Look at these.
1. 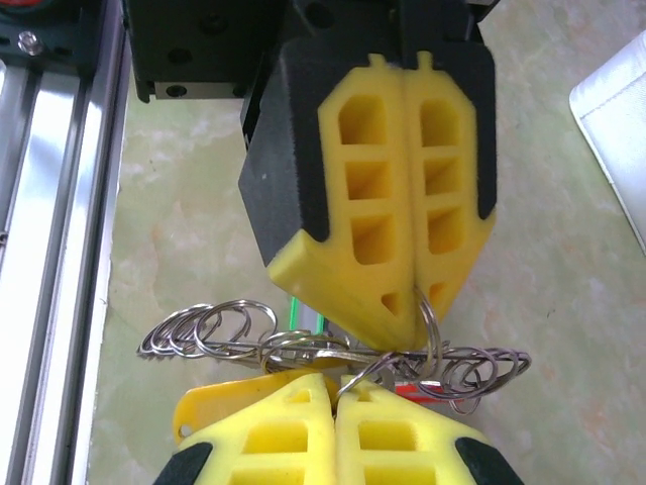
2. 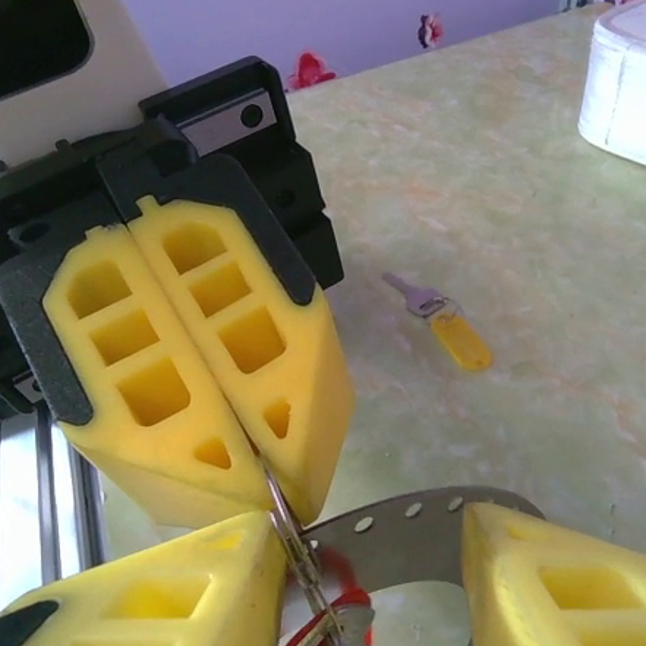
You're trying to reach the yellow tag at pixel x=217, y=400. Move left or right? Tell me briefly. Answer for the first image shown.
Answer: The yellow tag at pixel x=217, y=400? left.
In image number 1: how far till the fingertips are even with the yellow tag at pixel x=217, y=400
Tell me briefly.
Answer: Looks like 0.8cm.
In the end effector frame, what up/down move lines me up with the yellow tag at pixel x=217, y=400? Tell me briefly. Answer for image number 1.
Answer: Just 1.0cm down.
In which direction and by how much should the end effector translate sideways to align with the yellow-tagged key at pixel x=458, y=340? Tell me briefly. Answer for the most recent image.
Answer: Approximately 5.7cm right.
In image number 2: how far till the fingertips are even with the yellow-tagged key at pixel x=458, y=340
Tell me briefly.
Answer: Approx. 24.4cm.
